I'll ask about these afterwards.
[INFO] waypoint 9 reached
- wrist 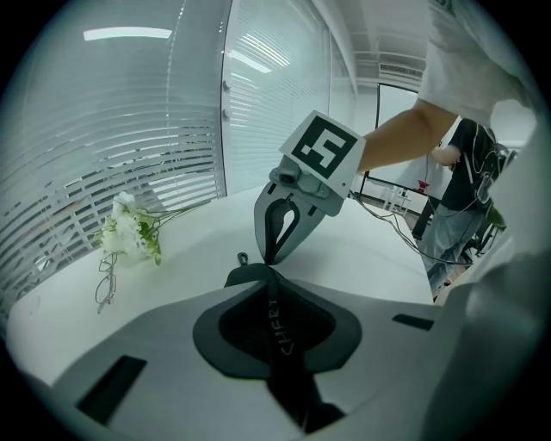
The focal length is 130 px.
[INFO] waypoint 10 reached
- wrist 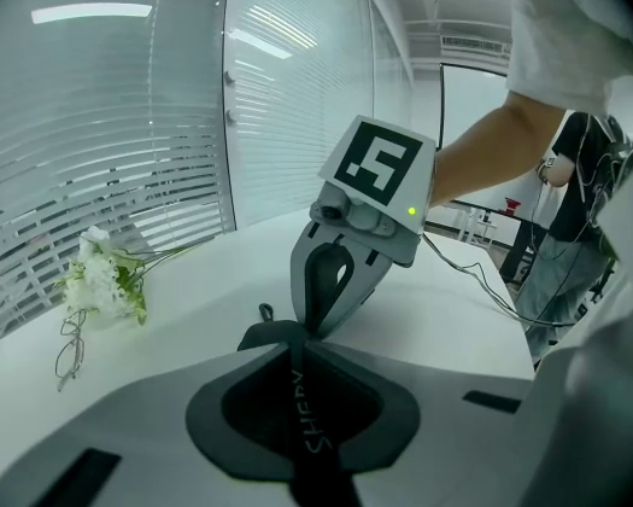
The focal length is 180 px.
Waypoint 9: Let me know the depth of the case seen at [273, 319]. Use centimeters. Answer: ~9.4 cm
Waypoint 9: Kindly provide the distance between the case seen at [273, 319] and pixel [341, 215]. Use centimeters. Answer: ~34.2 cm
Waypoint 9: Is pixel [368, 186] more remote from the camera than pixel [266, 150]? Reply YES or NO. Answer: YES
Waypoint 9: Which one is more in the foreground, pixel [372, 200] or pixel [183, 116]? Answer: pixel [183, 116]
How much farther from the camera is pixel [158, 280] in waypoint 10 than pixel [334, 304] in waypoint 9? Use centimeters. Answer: 16.5 cm
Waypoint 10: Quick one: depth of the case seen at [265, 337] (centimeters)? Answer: ~12.0 cm
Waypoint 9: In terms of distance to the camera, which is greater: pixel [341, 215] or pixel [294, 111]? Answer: pixel [294, 111]
